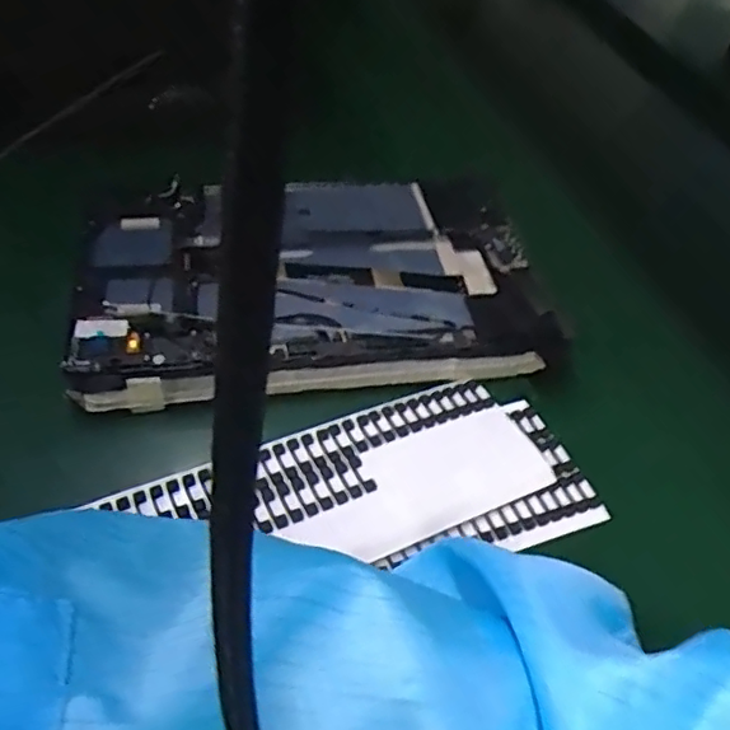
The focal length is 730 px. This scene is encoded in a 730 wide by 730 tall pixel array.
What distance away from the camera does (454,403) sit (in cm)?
36.2

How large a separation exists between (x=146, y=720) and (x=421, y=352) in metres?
0.235

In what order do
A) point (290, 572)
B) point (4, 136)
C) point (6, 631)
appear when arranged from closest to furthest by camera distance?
point (6, 631) < point (290, 572) < point (4, 136)

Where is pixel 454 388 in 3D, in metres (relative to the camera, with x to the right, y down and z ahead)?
(0.045, 0.012, 0.365)

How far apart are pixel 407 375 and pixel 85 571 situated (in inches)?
8.35

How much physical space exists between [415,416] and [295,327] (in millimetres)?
73

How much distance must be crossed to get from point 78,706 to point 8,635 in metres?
0.020

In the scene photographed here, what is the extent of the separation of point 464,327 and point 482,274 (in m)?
0.045

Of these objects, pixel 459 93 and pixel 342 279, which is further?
pixel 459 93

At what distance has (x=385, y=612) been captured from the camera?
206 mm

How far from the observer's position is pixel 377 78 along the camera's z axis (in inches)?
22.71

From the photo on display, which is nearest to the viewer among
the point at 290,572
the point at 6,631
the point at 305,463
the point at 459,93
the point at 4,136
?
the point at 6,631

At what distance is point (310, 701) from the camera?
18.5 centimetres

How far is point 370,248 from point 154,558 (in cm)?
25.6

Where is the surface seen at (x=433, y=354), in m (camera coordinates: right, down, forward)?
(0.034, -0.005, 0.361)

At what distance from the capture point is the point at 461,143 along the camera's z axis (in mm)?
740

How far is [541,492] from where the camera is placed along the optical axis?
332 millimetres

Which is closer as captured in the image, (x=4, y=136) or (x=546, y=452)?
(x=546, y=452)

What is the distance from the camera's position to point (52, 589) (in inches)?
6.46

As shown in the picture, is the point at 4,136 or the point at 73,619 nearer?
the point at 73,619

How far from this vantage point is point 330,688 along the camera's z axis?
7.39 inches

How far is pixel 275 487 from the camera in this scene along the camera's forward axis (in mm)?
315

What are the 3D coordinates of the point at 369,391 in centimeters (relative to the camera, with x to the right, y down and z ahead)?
(0.2, 1.3, 36.4)
